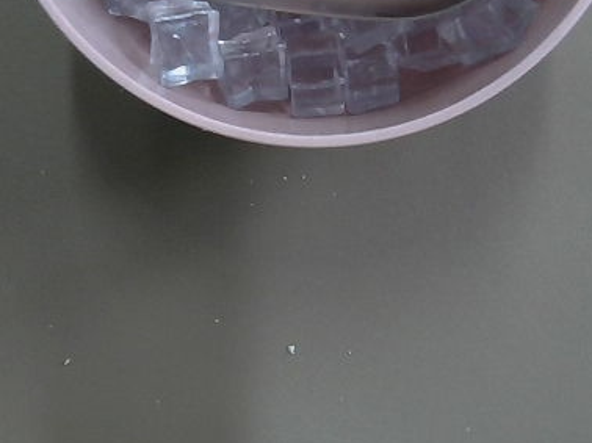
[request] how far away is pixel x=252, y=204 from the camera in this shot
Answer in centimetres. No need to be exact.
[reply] 32 cm
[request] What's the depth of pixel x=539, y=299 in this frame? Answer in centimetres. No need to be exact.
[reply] 31 cm
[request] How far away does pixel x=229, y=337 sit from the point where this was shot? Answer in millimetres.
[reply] 318 mm
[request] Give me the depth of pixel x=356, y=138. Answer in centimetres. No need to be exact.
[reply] 22 cm
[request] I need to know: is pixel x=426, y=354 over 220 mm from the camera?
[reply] Yes
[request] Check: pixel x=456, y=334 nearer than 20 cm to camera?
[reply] No
